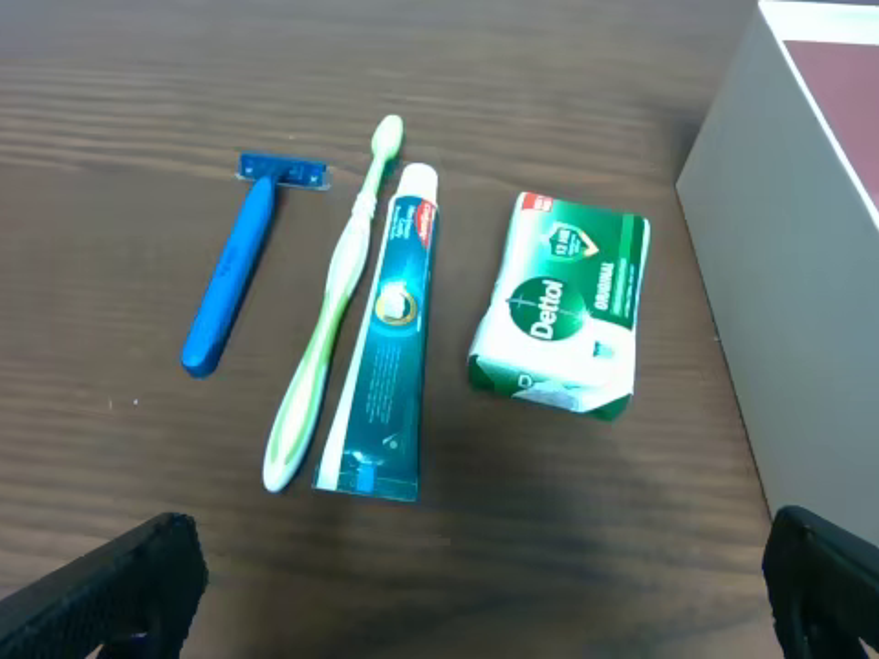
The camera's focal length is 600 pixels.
Question: To open up the sideways distance to the blue razor near <271, 171>, should the arm shift left or right as seen by the wrist camera?
Answer: Right.

Question: Swiping on a touchscreen showing this image from the blue razor near <271, 171> straight over to the green Dettol soap packet near <552, 354>, would the swipe go left or right?
Answer: Right.

Question: If you reflected this image in a mirror held along its side edge, would the reflection show the toothbrush near <292, 431> to the left or right of the green Dettol soap packet near <552, 354>?
Answer: Right.

Question: Which side of the toothbrush near <292, 431> do I nudge, right or left, so it ends up farther from the middle of the image?
Answer: Right.

